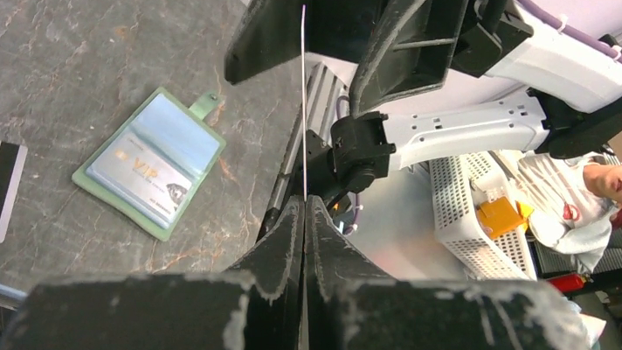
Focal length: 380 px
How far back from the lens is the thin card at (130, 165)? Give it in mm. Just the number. 371
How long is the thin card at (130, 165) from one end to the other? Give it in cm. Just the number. 8.8
